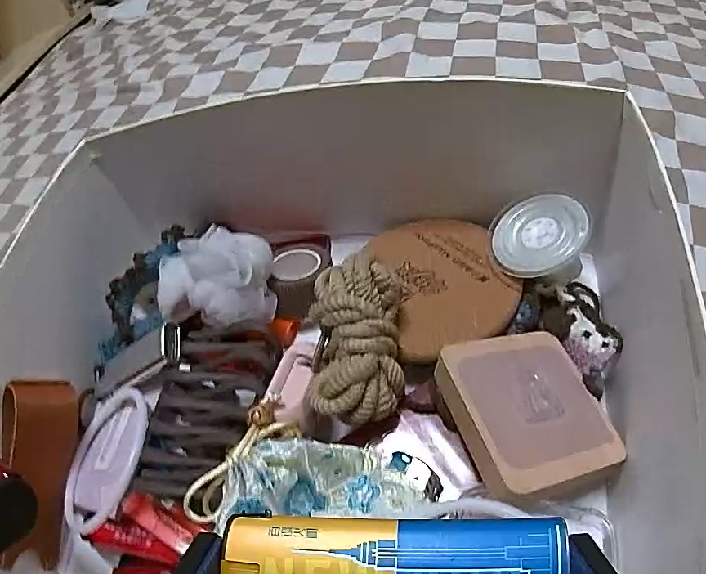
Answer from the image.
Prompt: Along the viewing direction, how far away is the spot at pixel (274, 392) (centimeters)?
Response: 21.7 centimeters

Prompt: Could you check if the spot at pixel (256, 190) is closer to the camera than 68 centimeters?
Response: yes

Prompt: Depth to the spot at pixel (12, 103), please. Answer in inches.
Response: 25.1 inches

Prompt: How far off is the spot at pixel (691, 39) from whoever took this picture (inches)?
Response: 16.9 inches

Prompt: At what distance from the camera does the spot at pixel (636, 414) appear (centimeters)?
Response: 17.5 centimeters

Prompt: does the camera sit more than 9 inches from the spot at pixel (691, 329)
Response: no

